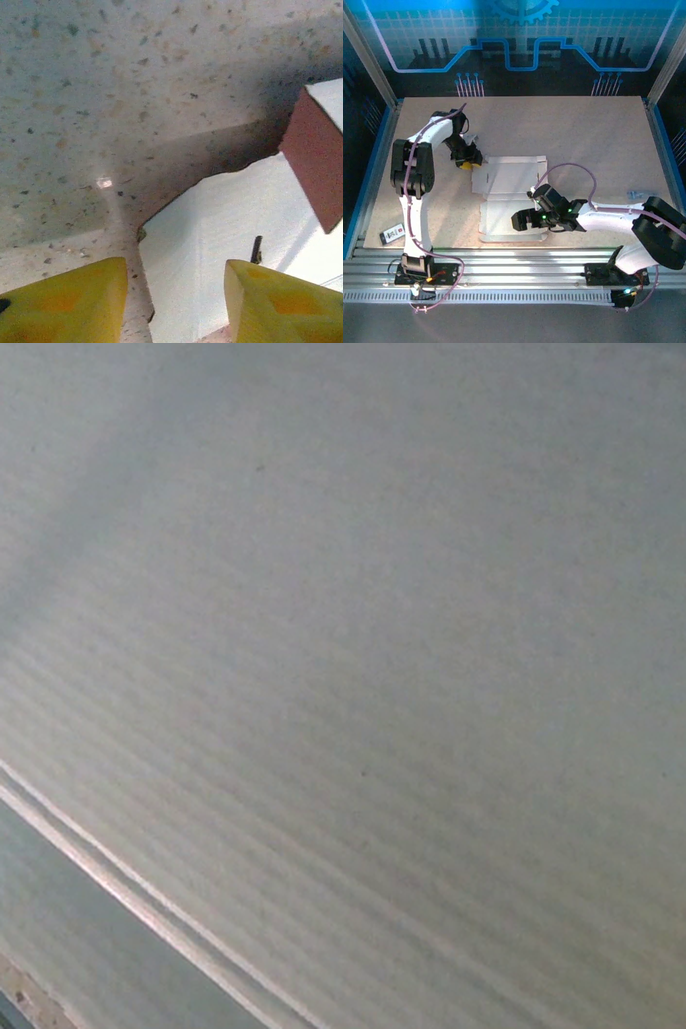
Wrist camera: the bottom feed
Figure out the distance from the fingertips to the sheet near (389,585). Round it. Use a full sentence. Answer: The sheet near (389,585) sits 5 cm from the gripper's fingertips.
